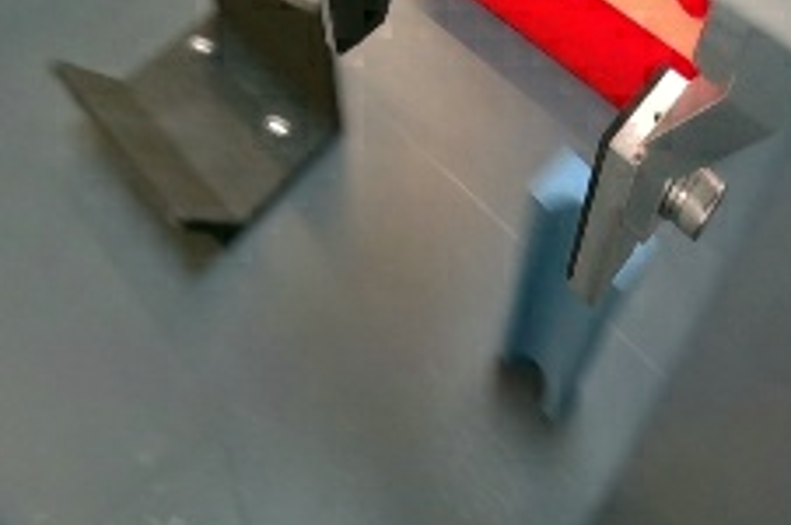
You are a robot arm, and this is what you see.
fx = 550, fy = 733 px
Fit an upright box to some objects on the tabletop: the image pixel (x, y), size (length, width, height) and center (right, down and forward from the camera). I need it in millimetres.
blue plastic block: [551, 327]; [43, 21, 101]; [69, 12, 227] mm

